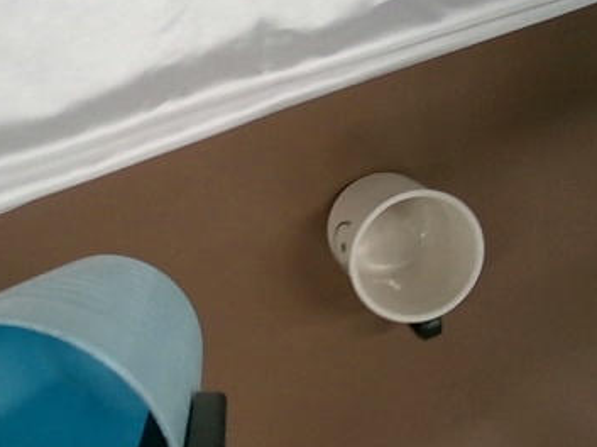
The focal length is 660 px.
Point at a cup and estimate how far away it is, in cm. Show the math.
Pixel: (406, 242)
Edge pixels: (328, 219), (475, 280)
Size in the image = √((475 − 328)² + (280 − 219)²) = 159 px
True size ≈ 11.3 cm
Depth = focal length × true size ÷ size in the image = 660 × 11.3 ÷ 159 = 46.9 cm
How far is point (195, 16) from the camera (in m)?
0.471
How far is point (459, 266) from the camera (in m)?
0.462
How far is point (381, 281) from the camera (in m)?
0.503
